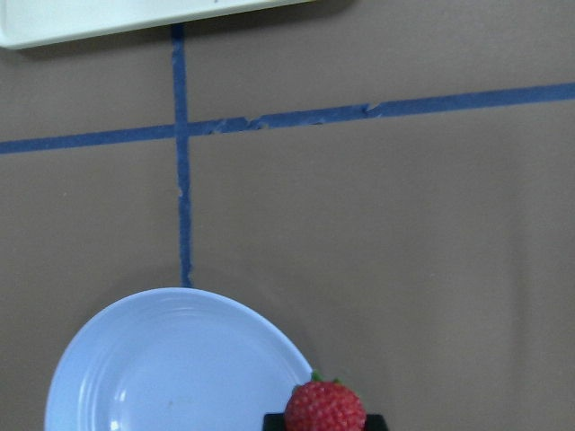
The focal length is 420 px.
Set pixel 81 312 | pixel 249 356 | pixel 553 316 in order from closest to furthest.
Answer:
1. pixel 553 316
2. pixel 249 356
3. pixel 81 312

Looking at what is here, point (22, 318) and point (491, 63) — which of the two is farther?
point (22, 318)

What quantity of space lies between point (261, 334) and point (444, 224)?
0.442 feet

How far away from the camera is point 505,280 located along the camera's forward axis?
0.819ft

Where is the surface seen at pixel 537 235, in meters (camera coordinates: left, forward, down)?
(-0.148, 0.246, 0.013)

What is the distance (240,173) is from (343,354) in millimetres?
139

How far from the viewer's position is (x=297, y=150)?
28.1 centimetres

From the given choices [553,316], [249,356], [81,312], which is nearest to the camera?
[553,316]

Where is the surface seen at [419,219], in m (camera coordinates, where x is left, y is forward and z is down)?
(-0.082, 0.262, 0.003)

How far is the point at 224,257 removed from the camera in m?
0.29

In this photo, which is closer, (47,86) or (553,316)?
(553,316)

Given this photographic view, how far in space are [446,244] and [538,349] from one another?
0.08 metres

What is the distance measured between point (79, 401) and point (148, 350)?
6.0 centimetres

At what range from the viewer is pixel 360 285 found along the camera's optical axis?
268 mm

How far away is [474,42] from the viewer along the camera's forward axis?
25.8 centimetres

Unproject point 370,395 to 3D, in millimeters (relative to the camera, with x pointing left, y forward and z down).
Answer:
(-52, 264, 115)

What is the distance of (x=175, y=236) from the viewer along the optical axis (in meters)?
0.30

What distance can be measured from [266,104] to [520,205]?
174 millimetres

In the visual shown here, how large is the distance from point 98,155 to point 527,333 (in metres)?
0.32

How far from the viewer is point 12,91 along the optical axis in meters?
0.34

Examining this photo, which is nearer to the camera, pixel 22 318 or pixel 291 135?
pixel 291 135

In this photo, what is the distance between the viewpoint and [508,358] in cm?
24.8

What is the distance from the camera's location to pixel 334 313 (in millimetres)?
271
